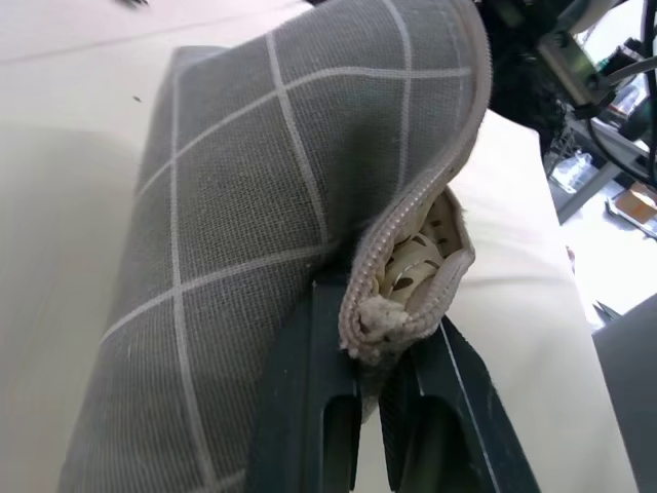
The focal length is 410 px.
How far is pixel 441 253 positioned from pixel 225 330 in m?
0.046

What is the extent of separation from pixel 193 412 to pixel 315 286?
0.034 m

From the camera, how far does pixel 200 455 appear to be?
0.240ft

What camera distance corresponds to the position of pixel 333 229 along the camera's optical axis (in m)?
0.086

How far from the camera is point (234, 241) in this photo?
86 millimetres

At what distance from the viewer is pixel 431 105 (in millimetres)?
89

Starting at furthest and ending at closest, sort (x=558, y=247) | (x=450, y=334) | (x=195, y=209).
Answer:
(x=558, y=247), (x=195, y=209), (x=450, y=334)

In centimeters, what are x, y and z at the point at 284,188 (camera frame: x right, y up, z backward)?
(-0.9, 1.3, -8.8)

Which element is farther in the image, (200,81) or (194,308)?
(200,81)

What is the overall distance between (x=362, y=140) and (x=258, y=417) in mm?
62

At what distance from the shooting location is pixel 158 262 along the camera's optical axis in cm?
9.2

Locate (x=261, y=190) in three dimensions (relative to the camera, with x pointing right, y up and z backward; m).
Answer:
(-0.015, 0.013, -0.089)

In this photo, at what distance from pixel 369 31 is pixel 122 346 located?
0.296 ft

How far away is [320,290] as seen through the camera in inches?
2.79

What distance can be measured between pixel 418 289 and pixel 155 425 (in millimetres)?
56

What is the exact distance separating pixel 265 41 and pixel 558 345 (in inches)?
11.23

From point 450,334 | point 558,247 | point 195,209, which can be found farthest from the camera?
point 558,247

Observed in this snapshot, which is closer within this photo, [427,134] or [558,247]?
[427,134]

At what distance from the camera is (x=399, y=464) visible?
6.5 centimetres

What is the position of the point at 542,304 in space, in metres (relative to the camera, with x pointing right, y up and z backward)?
(0.168, -0.044, -0.315)

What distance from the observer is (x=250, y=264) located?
0.084 meters

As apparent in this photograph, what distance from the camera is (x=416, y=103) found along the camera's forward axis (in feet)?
0.296
